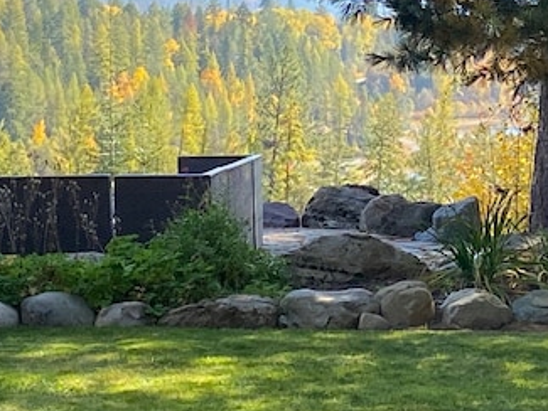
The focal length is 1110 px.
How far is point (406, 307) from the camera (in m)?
5.047
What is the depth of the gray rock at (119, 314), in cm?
499.2
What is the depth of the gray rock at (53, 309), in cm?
502.0
